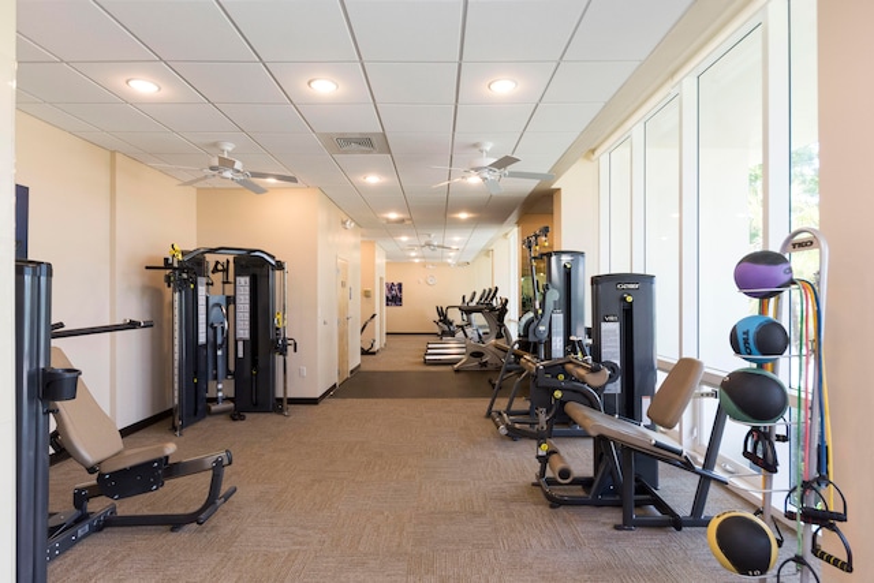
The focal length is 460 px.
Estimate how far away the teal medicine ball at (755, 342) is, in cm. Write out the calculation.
Endpoints: (728, 338), (789, 338)
Real size ≈ 23.0 cm
Apparent size = 789 - 728 = 61 px
Distance from the camera = focal length · real size / apparent size = 460 · 23.0 / 61 = 173.4 cm
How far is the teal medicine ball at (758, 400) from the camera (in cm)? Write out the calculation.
Endpoints: (718, 396), (788, 396)
Real size ≈ 26.6 cm
Apparent size = 788 - 718 = 70 px
Distance from the camera = focal length · real size / apparent size = 460 · 26.6 / 70 = 174.8 cm
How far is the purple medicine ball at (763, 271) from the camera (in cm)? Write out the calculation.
Endpoints: (733, 274), (793, 274)
Real size ≈ 23.4 cm
Apparent size = 793 - 733 = 60 px
Distance from the camera = focal length · real size / apparent size = 460 · 23.4 / 60 = 179.4 cm
